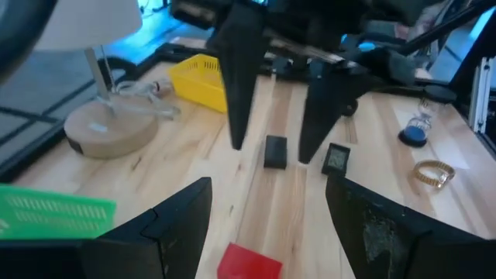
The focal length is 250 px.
> What is the position of the lamp shade relative to the gripper's fingertip point, as x, y, z in cm with camera axes x right, y down, z forward?
(-18.9, -15.3, 16.9)
